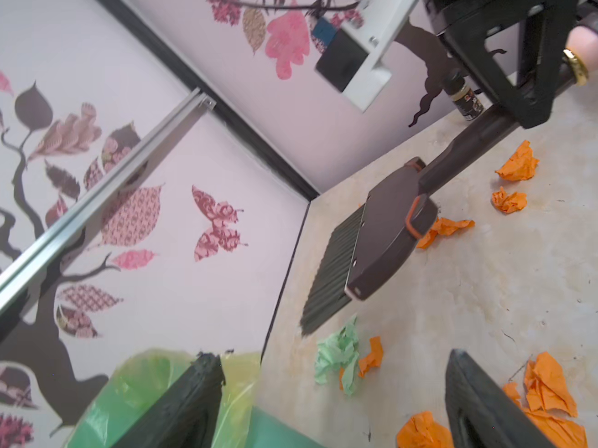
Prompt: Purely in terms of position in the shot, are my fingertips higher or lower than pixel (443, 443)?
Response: higher

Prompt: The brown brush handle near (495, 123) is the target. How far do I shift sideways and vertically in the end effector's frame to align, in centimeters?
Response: right 11.2 cm; up 3.8 cm

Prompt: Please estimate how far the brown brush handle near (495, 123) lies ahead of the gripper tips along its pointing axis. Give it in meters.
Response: 0.137 m

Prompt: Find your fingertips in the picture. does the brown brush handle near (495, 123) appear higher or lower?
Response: higher

